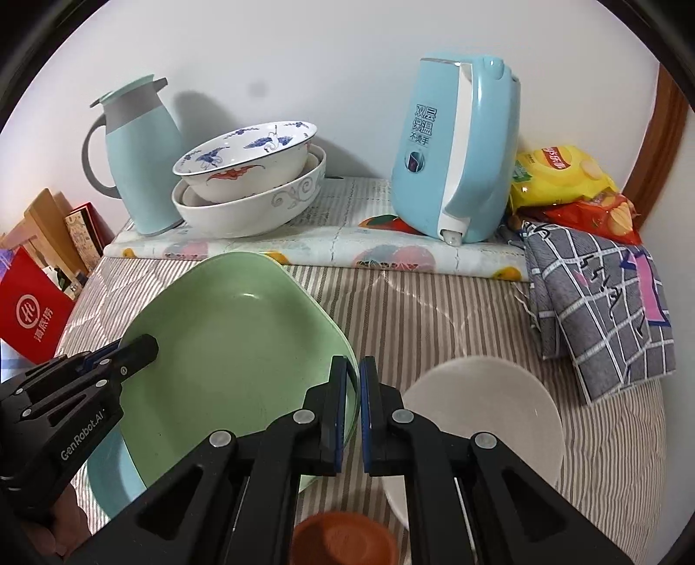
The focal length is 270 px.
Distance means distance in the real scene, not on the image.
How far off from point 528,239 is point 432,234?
0.349ft

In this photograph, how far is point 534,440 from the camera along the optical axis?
131 millimetres

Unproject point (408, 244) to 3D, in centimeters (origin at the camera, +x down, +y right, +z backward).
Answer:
(-5.0, 5.5, -25.7)

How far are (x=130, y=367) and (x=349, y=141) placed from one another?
0.382 m

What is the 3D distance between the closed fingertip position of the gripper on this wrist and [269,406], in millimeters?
56

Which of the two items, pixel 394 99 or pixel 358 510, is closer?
pixel 358 510

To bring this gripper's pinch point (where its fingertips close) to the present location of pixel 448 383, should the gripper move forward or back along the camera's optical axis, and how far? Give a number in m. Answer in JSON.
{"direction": "forward", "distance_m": 0.028}

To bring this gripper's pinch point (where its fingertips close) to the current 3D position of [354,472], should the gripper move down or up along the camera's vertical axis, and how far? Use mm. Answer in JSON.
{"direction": "down", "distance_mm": 94}

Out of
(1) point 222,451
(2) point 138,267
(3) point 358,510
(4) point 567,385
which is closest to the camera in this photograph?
(1) point 222,451

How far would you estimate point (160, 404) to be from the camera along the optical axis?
130mm

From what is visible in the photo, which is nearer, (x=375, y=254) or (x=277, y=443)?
(x=277, y=443)

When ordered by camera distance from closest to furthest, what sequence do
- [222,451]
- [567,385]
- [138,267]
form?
1. [222,451]
2. [567,385]
3. [138,267]

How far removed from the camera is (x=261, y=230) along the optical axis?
0.872 feet

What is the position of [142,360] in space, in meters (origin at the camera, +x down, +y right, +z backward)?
(0.041, -0.134, -0.126)

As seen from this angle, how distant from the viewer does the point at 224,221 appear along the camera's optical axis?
0.780 feet

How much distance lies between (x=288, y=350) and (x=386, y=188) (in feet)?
0.995

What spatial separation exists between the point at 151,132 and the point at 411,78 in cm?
35.5

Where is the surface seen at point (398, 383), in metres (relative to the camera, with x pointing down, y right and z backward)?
(0.072, 0.037, -0.206)

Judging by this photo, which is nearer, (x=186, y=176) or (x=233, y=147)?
(x=186, y=176)

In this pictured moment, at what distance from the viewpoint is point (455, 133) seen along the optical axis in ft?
0.631

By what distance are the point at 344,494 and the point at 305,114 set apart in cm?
44.2

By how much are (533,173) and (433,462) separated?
14.24 inches

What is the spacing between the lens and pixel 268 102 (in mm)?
299

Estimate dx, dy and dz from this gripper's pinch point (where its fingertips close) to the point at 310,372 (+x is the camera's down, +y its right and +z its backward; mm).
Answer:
(5, -25, -11)

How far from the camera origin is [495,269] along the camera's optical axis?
0.812ft

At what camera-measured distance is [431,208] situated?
0.261m

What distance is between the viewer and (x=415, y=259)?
9.98 inches
